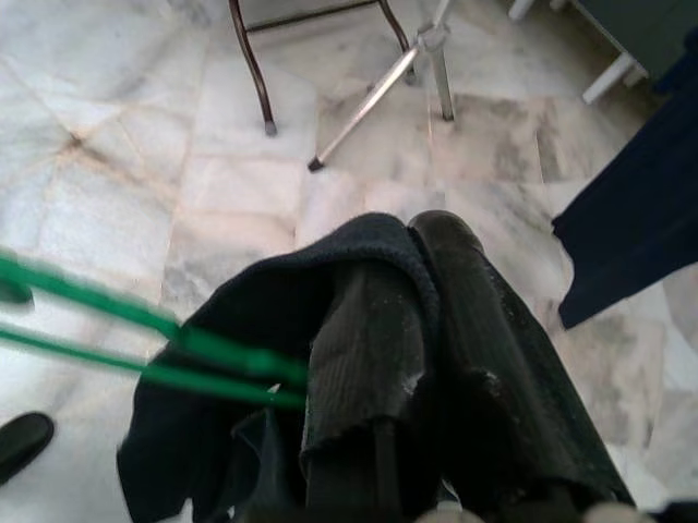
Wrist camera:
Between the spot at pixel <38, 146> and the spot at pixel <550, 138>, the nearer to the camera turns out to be the spot at pixel <38, 146>.
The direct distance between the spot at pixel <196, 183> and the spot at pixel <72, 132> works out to 27.5 cm.
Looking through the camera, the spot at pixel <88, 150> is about 90.9 cm away.
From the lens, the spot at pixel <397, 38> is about 129.6 cm away.
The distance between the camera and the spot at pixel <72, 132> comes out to 91.8 cm.
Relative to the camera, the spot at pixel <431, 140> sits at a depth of 116.2 cm.
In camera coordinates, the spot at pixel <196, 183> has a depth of 93.5 cm.
